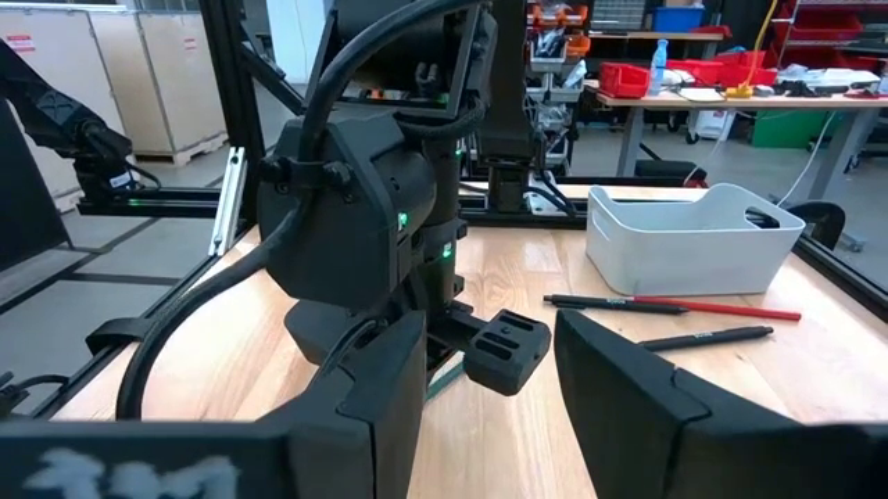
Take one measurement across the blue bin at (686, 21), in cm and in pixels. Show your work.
Physical size ≈ 38.6 cm
Edges: (654, 20), (701, 20)
Apparent size = 701 - 654 = 47 px
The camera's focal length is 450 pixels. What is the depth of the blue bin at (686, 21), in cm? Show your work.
Distance from the camera = focal length · physical size / apparent size = 450 · 38.6 / 47 = 369.6 cm
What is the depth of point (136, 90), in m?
3.237
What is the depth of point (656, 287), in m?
0.473
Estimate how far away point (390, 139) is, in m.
0.184
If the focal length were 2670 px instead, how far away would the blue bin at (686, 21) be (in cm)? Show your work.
Distance from the camera = focal length · physical size / apparent size = 2670 · 38.6 / 47 = 2192.8 cm
